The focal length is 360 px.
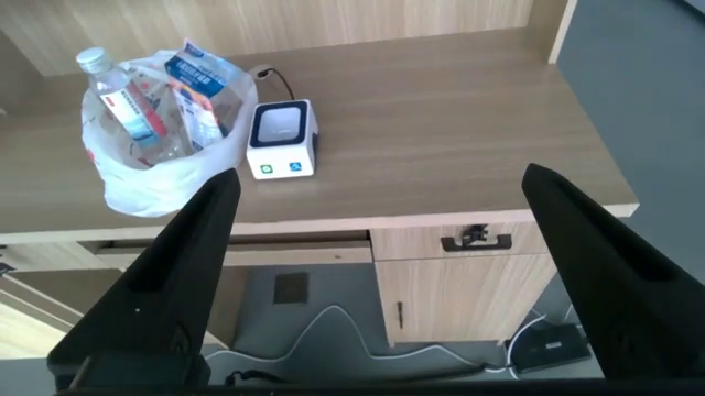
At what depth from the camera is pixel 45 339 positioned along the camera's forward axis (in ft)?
3.09
